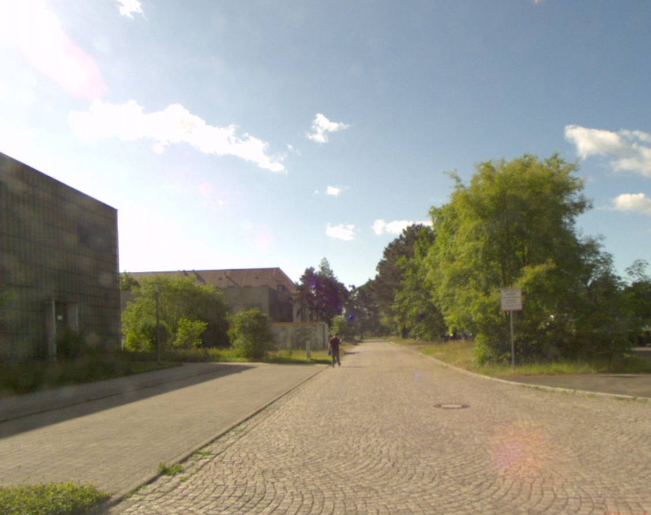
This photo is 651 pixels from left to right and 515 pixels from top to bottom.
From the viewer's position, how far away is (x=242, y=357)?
110ft

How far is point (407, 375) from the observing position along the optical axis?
19.3 m

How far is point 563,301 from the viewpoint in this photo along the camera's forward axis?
1931cm

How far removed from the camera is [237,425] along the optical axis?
32.1ft

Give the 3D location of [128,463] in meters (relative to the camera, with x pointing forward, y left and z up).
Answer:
(7.01, 2.61, -2.78)

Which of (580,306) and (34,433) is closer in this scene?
(34,433)

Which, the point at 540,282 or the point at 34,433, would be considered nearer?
the point at 34,433

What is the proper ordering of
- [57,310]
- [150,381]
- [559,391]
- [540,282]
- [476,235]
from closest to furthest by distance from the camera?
1. [559,391]
2. [540,282]
3. [150,381]
4. [476,235]
5. [57,310]

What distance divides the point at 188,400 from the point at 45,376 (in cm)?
564

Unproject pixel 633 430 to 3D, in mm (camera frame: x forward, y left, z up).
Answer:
(8068, -5231, -2904)

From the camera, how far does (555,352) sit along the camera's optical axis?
1772 centimetres

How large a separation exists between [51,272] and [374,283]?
4508 cm

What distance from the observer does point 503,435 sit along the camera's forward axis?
7.98 m

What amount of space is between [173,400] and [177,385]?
423 cm

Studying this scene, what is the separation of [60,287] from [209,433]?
2483cm

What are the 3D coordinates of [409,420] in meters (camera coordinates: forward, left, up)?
(9.73, -1.67, -3.15)

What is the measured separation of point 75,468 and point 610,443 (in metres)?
7.47

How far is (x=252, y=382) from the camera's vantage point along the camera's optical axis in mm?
18797

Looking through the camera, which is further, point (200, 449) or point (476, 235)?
point (476, 235)

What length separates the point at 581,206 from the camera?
19845 millimetres

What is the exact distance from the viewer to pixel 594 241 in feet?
62.4

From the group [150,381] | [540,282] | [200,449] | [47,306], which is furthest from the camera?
[47,306]

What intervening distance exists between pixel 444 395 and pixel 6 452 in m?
9.42
